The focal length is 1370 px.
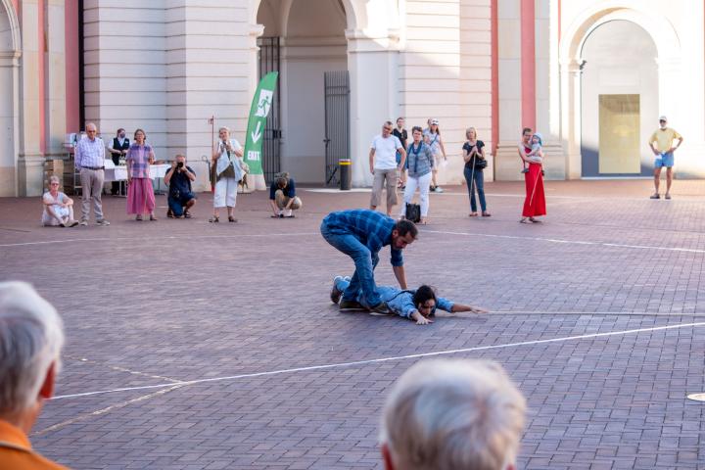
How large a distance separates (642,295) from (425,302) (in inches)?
94.9

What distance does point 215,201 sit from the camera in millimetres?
21125

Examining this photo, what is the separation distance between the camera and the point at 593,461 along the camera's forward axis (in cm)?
616

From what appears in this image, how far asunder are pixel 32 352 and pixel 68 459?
13.6 feet

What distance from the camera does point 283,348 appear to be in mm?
9500

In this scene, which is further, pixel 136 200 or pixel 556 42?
pixel 556 42

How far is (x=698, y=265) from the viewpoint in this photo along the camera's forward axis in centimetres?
1429

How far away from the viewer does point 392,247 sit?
1093cm

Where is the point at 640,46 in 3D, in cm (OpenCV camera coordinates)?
(767, -501, 3653)

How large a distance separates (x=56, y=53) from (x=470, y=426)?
28.2 metres

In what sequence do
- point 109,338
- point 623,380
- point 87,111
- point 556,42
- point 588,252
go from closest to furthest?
point 623,380, point 109,338, point 588,252, point 87,111, point 556,42

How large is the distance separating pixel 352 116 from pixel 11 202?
8.49 m

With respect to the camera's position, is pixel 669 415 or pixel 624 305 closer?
pixel 669 415

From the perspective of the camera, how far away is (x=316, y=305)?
11648 millimetres

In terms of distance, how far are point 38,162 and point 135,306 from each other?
17.7 metres

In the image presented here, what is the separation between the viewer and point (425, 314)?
10641 mm

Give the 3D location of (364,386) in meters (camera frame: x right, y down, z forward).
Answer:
(0.07, 0.89, 8.08)

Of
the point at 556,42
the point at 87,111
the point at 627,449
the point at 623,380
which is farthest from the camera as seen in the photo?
the point at 556,42

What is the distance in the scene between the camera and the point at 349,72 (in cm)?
3138

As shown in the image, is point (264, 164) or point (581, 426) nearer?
point (581, 426)

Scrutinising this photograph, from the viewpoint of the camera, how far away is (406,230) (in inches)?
409

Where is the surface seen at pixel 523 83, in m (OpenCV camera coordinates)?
(4.36, -3.86, 35.06)

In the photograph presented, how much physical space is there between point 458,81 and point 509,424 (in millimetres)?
30400
